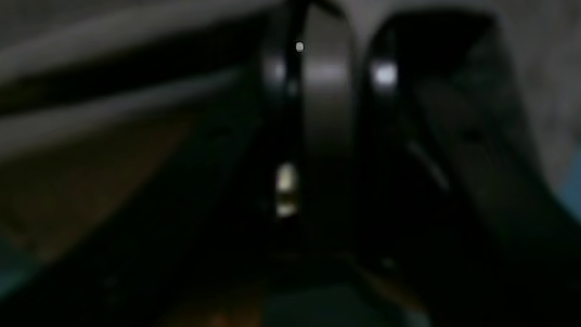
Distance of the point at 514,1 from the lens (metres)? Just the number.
0.155

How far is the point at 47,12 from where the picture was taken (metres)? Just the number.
0.239

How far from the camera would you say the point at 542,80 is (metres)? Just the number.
0.152

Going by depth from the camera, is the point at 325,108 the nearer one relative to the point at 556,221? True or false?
false

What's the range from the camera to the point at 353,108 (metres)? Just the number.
0.089

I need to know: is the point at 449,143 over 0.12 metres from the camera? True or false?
false

